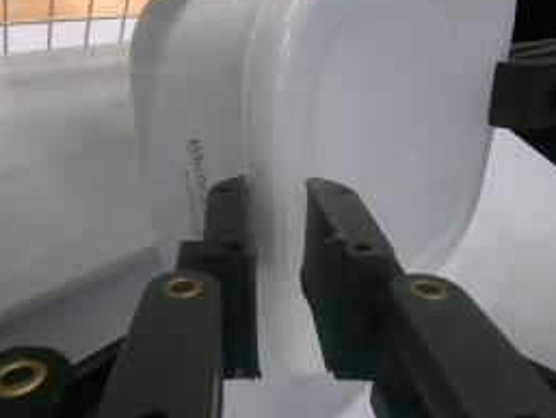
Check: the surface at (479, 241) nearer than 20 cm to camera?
No
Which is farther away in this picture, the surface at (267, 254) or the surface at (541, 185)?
The surface at (541, 185)
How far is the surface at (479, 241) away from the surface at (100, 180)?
27.0 cm
